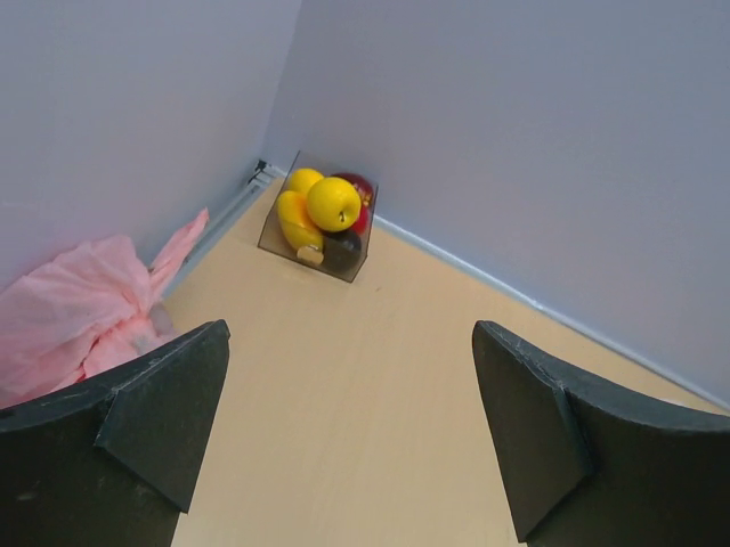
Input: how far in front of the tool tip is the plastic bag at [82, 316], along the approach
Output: about 12.2 cm
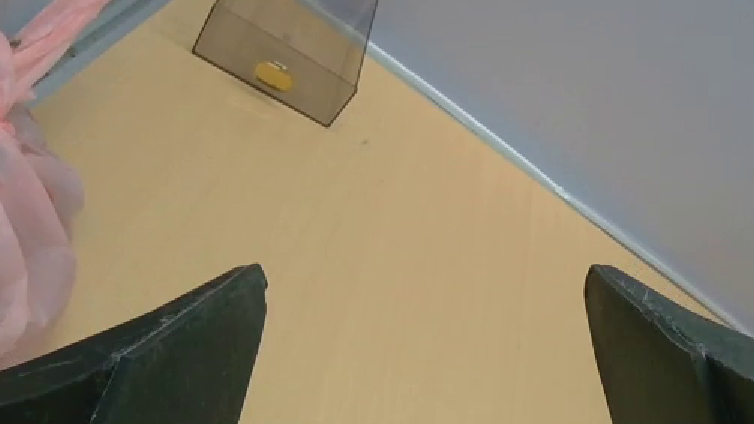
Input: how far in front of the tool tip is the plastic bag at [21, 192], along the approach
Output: about 12.5 cm
